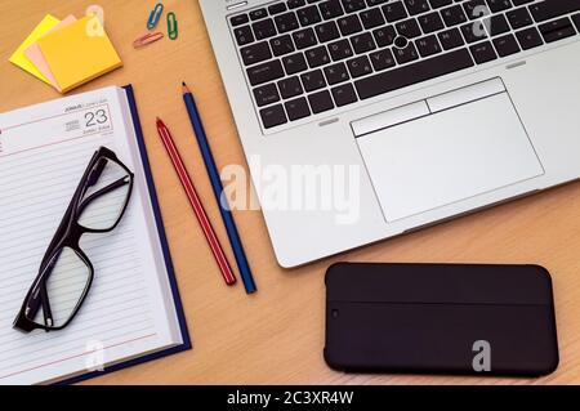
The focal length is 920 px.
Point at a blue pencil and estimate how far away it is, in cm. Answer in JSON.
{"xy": [217, 191], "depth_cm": 72.1}
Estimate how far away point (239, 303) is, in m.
0.70
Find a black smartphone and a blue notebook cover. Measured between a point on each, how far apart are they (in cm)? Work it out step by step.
Black smartphone: pixel (440, 320), depth: about 66.4 cm
Blue notebook cover: pixel (165, 255), depth: about 71.1 cm
Difference in the image plane: about 20.9 cm
Depth difference = 71.1 - 66.4 = 4.7 cm
Total distance = sqrt(difference in the image plane^2 + depth difference^2) = sqrt(20.9^2 + 4.7^2) = 21.4 cm
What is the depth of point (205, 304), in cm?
69.9
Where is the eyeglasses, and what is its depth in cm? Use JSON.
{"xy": [67, 250], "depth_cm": 70.7}
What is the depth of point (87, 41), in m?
0.77
